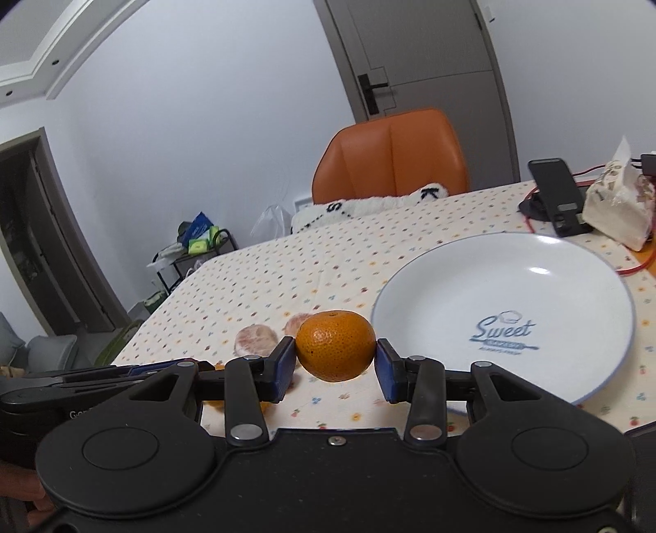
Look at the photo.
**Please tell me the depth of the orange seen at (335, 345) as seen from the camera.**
12.6 cm from the camera.

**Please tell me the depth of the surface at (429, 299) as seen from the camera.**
26.3 cm from the camera.

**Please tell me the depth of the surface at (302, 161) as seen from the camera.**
169.7 cm from the camera.

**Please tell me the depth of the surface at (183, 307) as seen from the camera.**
45.4 cm from the camera.

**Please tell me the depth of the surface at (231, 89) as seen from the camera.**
150.6 cm from the camera.

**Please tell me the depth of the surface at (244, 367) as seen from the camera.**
9.0 cm from the camera.

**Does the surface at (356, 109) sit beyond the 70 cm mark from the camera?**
yep

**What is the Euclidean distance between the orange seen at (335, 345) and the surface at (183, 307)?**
The distance is about 41.5 cm.

